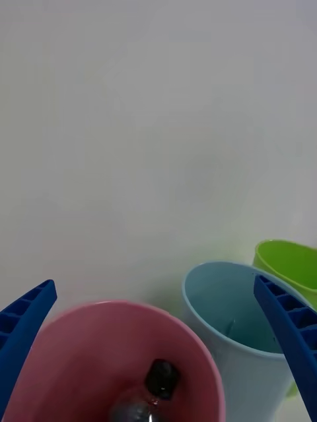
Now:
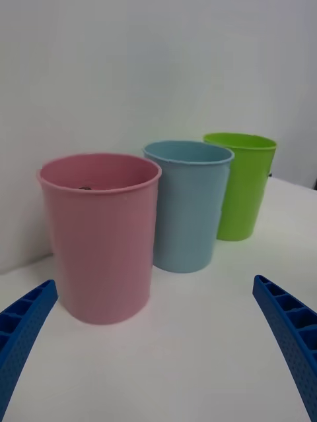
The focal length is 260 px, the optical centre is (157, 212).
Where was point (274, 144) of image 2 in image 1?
out of view
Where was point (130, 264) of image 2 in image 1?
out of view
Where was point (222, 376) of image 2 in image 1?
out of view
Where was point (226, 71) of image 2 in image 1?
[289, 159]
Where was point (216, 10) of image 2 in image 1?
[292, 93]
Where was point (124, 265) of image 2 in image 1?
out of view
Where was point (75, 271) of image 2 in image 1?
out of view
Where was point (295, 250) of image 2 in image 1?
out of view
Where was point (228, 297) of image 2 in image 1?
out of view
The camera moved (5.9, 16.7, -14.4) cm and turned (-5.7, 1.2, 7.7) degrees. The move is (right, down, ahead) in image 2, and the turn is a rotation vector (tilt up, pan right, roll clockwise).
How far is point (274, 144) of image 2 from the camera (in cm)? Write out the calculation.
In image 1: out of view, so can't triangulate
Depth: about 56.7 cm
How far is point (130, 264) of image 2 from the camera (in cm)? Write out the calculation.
In image 1: out of view, so can't triangulate
Depth: about 36.1 cm
